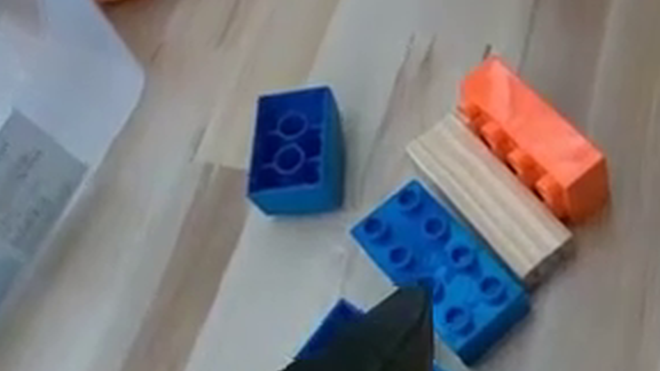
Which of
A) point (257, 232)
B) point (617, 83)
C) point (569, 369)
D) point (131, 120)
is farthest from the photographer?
point (131, 120)

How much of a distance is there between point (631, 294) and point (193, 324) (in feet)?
0.57

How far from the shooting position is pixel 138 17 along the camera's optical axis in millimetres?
416

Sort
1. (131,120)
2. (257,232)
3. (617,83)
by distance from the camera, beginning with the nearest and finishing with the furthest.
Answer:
1. (617,83)
2. (257,232)
3. (131,120)

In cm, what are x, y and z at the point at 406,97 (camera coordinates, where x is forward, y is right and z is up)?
(33.0, 3.5, 3.9)

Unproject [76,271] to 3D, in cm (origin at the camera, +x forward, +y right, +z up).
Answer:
(34.9, -10.6, -3.7)

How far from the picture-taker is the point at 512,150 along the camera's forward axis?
0.28 m

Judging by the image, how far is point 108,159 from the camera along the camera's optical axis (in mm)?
374

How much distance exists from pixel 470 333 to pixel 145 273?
5.93 inches

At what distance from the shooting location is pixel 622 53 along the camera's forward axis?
0.984 feet

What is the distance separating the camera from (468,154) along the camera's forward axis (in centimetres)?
28.5

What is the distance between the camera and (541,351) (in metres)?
0.26

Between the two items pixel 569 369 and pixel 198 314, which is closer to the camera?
pixel 569 369

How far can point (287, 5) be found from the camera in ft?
1.25

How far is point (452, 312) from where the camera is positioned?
256mm

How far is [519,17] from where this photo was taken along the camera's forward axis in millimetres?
328

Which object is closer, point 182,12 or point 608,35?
point 608,35

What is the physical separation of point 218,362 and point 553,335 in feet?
0.43

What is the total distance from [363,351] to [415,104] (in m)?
0.25

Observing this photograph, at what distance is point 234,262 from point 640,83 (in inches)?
7.24

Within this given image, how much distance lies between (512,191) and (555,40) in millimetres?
86

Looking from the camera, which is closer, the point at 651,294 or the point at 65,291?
the point at 651,294

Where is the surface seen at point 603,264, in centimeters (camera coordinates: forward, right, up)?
(26.1, 10.1, -2.9)
